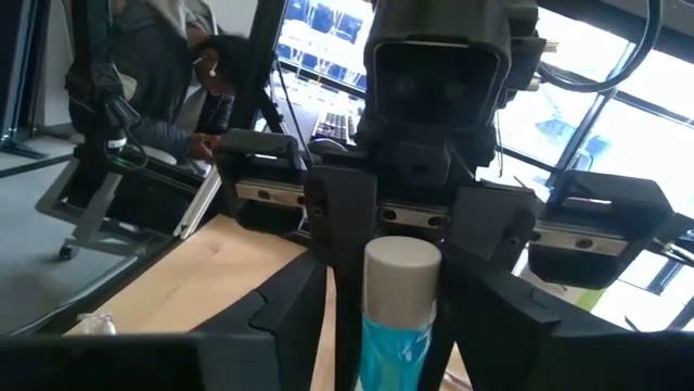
So how far away from us is the tube at 397,325 in this picture, in m? Answer: 0.10 m.
How far away from the viewer does pixel 62,135 sit, in m? Answer: 2.39 m.
Depth-wise, pixel 611,68 or pixel 197,159: which comes first? Answer: Pixel 197,159.
depth of pixel 652,177
Answer in m. Answer: 3.29 m.
How far away from the viewer does pixel 580,203 sit, in m? Answer: 0.15 m.
Tell me the distance from the camera to pixel 543,163. Answer in m. Answer: 3.41 m.
What's the range from the camera to pixel 319,126, in m? Answer: 1.10 m.
